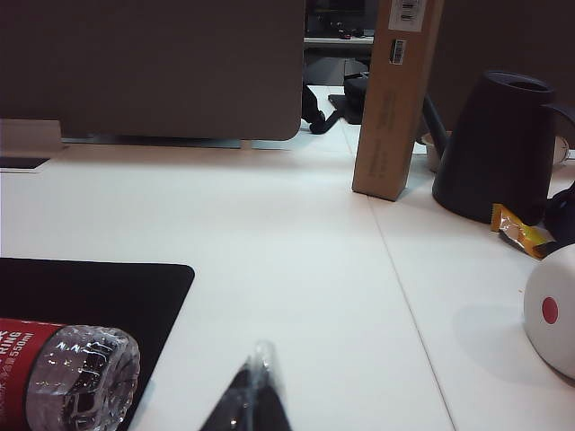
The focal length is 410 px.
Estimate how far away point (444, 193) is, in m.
0.559
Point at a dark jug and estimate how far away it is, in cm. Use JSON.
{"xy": [494, 145], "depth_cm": 49.0}
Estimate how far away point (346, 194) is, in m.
0.595
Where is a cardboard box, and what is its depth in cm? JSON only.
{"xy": [395, 100], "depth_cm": 52.5}
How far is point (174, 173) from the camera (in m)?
0.644
